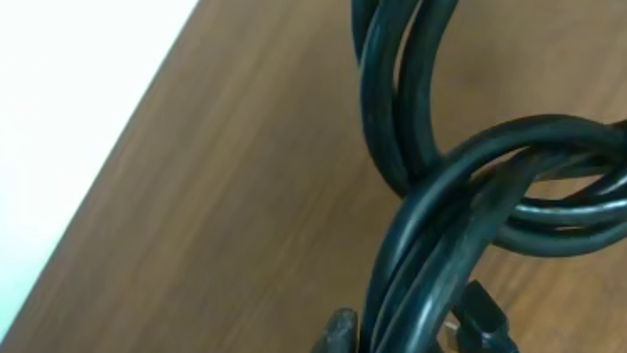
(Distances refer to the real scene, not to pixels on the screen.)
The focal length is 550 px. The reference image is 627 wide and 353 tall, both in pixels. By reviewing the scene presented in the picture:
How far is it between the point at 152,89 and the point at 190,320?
0.770 ft

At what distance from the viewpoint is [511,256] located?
37.8cm

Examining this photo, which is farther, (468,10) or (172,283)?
(172,283)

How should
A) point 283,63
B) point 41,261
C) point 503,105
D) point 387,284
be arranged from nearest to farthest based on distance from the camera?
point 387,284, point 503,105, point 283,63, point 41,261

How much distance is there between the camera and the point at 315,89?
1.590 feet

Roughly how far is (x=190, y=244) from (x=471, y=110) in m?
0.28

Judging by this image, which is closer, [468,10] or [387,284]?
[387,284]

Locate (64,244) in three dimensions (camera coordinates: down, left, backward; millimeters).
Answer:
(68, 250, -600)

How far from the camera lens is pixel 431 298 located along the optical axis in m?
0.08

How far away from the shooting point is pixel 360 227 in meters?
0.44

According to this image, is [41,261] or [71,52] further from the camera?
[41,261]

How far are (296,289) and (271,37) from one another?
0.23 m

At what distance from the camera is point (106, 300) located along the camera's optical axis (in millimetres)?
559

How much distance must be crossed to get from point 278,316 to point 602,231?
389 mm

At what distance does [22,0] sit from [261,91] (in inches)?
7.88

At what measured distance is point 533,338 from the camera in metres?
0.36

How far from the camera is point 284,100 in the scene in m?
0.50

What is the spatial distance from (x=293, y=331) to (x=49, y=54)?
1.039 ft

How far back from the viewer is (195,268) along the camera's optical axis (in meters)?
0.51

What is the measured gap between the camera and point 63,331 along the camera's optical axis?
580mm

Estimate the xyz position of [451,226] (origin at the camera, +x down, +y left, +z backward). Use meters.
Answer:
(0.007, -0.021, -0.081)

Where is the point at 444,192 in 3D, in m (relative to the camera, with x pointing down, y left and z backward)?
(0.003, -0.021, -0.084)

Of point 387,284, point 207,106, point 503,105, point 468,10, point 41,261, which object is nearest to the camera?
point 387,284
